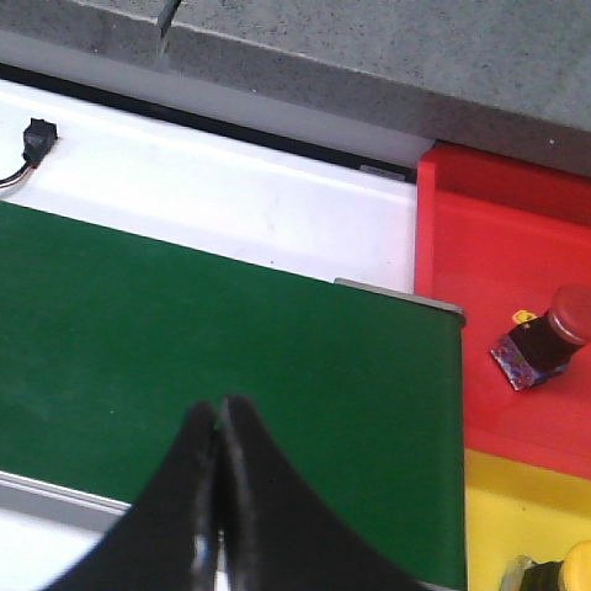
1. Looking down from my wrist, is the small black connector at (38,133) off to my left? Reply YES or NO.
YES
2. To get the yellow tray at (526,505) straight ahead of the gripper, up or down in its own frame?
down
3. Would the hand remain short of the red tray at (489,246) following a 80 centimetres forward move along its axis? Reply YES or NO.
NO
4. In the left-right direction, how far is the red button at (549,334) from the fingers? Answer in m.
0.196 metres to the right
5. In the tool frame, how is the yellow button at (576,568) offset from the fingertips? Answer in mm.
158 millimetres to the right, then 145 millimetres down, then 114 millimetres forward
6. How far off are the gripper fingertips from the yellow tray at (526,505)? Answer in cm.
31.9 centimetres
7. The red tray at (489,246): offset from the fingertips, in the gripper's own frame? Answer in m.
0.209 metres to the right, then 0.071 metres down, then 0.359 metres forward
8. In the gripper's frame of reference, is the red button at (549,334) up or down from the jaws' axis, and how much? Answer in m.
0.088 metres down
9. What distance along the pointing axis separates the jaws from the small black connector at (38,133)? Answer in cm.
38.2 centimetres
